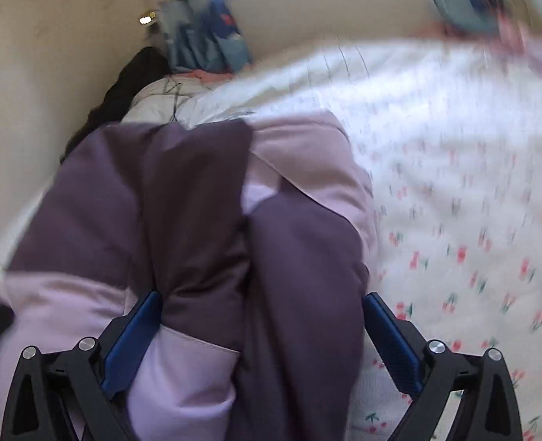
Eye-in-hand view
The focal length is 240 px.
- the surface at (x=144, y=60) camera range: 81.2 cm
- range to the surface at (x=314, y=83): 57.4 cm
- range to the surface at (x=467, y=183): 18.7 cm
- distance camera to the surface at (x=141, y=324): 8.3 cm
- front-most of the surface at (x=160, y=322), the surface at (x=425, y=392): the surface at (x=425, y=392)
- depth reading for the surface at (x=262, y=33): 80.5 cm
